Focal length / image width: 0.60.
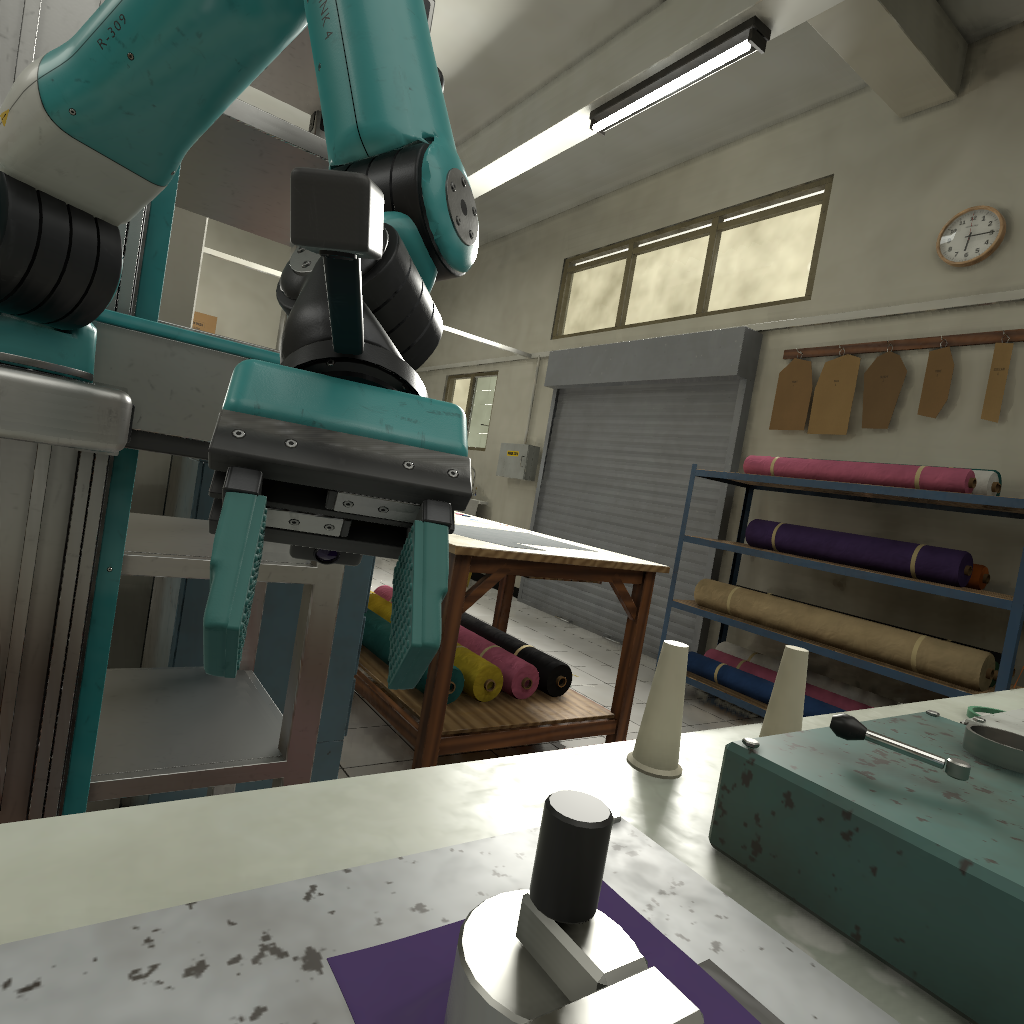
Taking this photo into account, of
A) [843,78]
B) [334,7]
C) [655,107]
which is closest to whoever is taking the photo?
[334,7]

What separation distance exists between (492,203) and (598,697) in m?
5.10

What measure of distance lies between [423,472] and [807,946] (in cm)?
36.3

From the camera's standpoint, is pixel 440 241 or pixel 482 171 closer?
pixel 440 241

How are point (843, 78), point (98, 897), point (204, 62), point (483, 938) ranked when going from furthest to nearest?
point (843, 78), point (204, 62), point (98, 897), point (483, 938)

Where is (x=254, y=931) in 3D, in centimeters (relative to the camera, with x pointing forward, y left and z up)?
(27.8, 11.3, -18.4)

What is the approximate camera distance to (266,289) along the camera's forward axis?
743.7 centimetres

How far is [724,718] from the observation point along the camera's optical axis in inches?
137.06

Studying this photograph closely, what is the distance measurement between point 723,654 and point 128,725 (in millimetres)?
3488

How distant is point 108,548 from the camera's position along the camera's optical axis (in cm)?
68.4

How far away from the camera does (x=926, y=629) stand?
3.28 m

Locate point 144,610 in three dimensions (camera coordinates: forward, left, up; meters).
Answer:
(1.513, 0.879, -0.236)

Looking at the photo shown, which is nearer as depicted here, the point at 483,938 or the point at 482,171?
the point at 483,938

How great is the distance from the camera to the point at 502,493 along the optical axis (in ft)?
21.62

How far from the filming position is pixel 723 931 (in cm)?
33.2

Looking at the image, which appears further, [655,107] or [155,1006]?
[655,107]

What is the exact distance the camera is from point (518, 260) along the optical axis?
22.505 ft

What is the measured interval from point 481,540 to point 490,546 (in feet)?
0.47

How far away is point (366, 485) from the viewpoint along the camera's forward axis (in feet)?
0.78

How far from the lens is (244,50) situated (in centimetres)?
42.6

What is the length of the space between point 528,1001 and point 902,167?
4.65 metres

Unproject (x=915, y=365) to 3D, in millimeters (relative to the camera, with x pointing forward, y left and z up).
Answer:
(3471, -2215, 804)

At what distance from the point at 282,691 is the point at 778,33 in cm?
374.8
